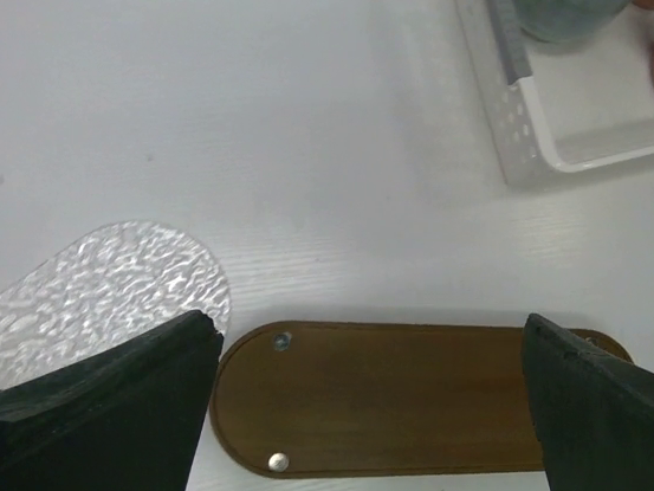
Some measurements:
Let me know the depth of pixel (217, 325).
Approx. 35 centimetres
Is the separation between pixel (623, 245) and the camera under 20 centimetres? (yes/no)
No
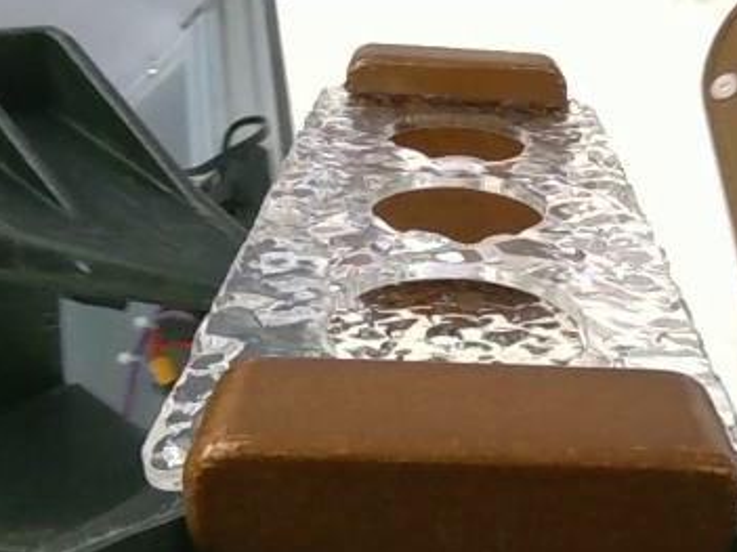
Let me know the depth of pixel (158, 200).
Approx. 18 centimetres
Is the separation between pixel (64, 473) and the camera under 30 centimetres? (yes/no)
Yes
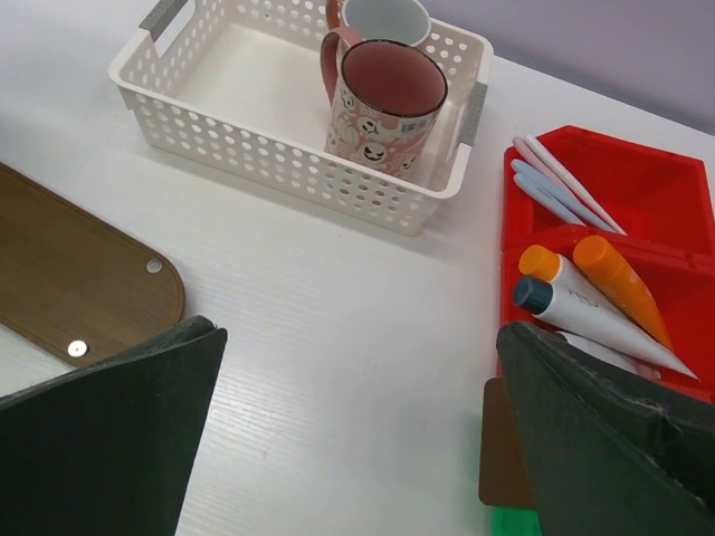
Let me know the depth of pixel (554, 420).
Approx. 11 centimetres
Is the separation between pixel (495, 430) and the camera under 16 centimetres? (yes/no)
No
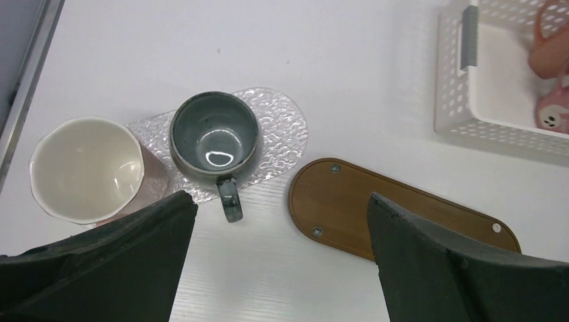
Let me know the depth of pixel (318, 302).
Approx. 34 centimetres
Is the separation between pixel (35, 92) and the camera under 50 centimetres? (yes/no)
Yes
